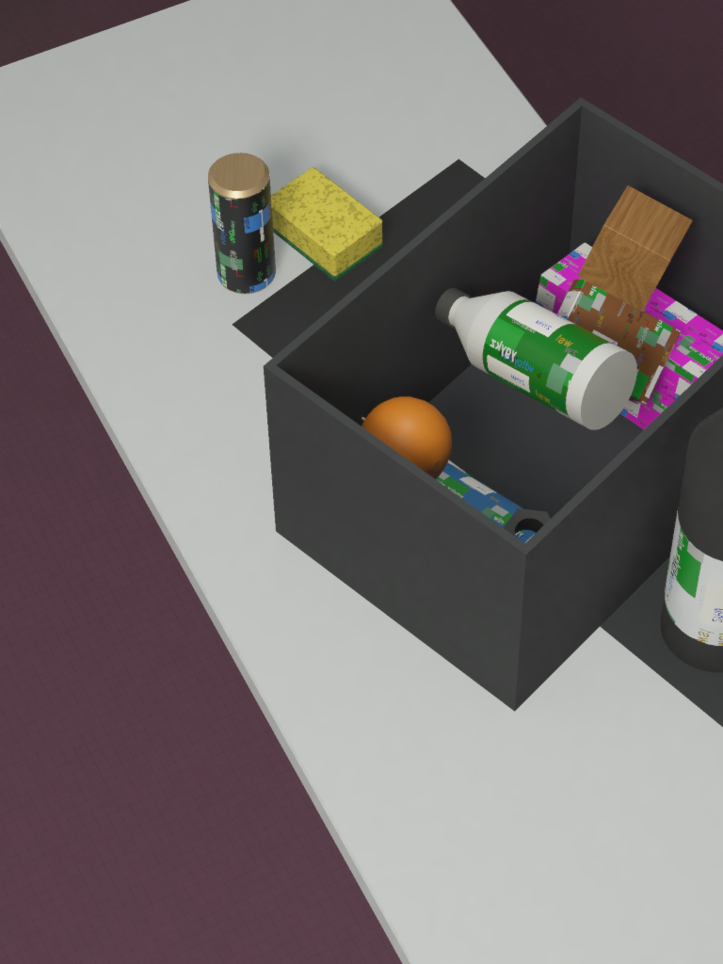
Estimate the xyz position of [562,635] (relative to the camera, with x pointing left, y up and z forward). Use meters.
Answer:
(-0.157, -0.121, 1.881)

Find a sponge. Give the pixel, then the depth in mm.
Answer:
[325, 223], 2151 mm

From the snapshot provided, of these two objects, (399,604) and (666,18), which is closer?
(399,604)

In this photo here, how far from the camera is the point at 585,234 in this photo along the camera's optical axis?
6.863ft

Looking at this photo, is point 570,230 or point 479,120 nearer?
point 570,230

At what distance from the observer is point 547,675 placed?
1907 mm

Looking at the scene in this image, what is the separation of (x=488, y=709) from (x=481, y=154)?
600 millimetres

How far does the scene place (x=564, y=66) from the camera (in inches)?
142.31

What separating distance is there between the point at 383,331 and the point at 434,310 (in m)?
0.07

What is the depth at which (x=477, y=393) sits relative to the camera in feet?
6.82

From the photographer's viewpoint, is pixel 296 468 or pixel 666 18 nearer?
pixel 296 468

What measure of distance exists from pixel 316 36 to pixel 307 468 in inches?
24.81

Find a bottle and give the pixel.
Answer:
(542, 355)

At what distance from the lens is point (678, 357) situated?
1.98 meters

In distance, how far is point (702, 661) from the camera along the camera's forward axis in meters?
1.90

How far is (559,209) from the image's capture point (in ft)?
6.75

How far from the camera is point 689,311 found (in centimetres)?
201.4

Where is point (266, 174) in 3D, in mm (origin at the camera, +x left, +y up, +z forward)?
(81, 263, 2059)

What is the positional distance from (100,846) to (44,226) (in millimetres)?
934
